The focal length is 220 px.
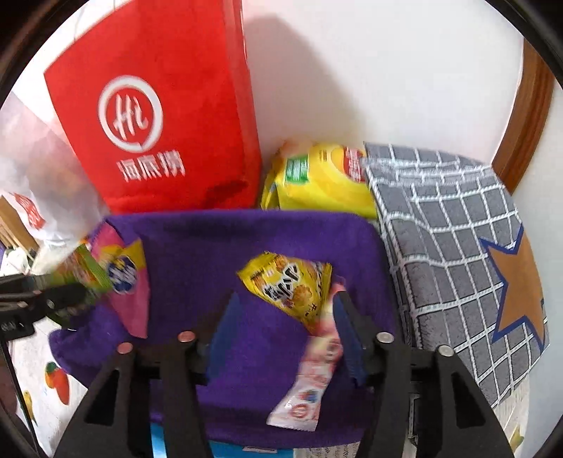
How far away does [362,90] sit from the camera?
0.738 feet

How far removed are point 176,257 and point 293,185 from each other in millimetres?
153

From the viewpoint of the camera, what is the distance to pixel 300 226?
0.714ft

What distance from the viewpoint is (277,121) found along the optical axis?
0.875ft

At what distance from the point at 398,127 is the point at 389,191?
0.154 metres

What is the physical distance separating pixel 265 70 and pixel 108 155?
0.215 m

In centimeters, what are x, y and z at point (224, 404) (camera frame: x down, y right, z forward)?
(13.6, -5.1, 13.6)

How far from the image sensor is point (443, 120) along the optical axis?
0.235m

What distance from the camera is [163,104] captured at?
0.137 metres

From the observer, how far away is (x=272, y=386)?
146 millimetres

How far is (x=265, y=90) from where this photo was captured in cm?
23.2

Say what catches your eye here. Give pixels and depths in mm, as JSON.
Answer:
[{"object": "pink snack stick", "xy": [313, 380], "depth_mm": 129}]

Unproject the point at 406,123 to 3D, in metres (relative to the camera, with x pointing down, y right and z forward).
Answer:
(-0.174, 0.179, 0.253)

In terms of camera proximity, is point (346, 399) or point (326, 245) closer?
point (346, 399)

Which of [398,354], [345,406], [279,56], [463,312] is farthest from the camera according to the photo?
[279,56]

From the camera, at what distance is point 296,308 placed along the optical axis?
16.6 centimetres

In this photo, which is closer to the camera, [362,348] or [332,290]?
[362,348]

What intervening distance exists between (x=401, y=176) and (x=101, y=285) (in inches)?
13.35
